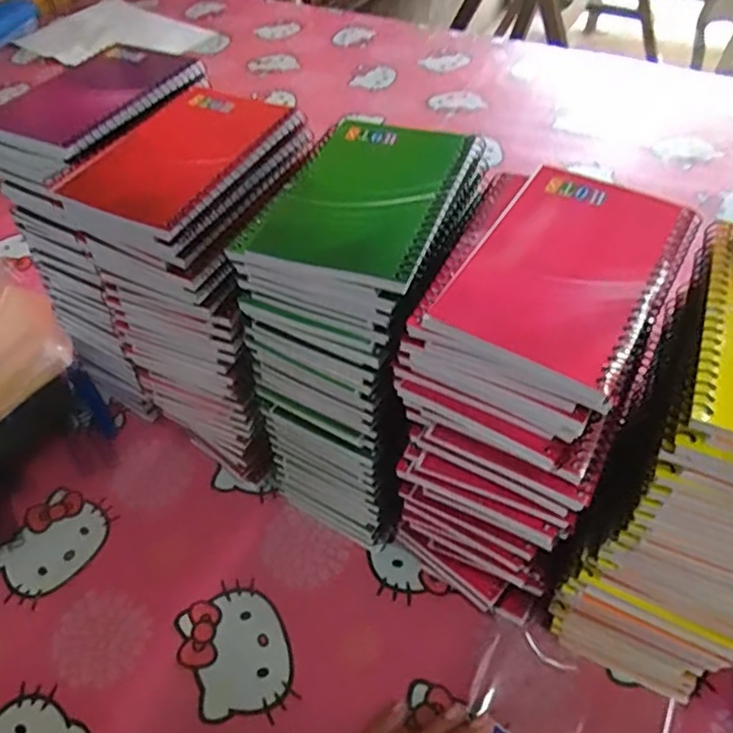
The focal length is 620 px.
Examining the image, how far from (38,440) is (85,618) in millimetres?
152

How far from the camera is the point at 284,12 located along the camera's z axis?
111.3cm

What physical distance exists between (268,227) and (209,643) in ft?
0.955

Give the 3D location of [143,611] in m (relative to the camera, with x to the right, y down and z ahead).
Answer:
(-0.159, 0.175, 0.442)

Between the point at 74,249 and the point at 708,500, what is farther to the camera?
the point at 74,249

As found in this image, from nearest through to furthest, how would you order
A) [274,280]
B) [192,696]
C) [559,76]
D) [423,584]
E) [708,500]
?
[708,500] < [274,280] < [192,696] < [423,584] < [559,76]

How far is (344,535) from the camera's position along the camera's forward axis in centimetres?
47.2

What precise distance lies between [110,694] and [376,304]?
0.326m

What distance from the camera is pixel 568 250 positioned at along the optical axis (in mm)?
286

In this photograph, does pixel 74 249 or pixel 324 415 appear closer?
pixel 324 415

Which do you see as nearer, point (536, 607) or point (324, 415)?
point (324, 415)

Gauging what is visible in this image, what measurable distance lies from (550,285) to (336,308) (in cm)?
10.0

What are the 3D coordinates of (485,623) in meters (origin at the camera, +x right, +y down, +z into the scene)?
(0.082, 0.177, 0.424)

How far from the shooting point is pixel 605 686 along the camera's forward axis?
1.308 ft

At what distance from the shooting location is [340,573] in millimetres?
454

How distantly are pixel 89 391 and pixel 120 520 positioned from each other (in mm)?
148

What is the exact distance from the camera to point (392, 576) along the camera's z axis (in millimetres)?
450

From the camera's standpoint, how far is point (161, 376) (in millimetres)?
454

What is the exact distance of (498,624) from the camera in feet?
1.390

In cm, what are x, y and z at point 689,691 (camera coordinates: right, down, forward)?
(20.0, 20.1, 38.2)

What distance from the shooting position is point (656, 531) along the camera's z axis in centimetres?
28.3

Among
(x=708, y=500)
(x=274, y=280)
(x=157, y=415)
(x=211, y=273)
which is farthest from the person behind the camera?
(x=157, y=415)

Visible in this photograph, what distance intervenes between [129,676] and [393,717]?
0.595ft
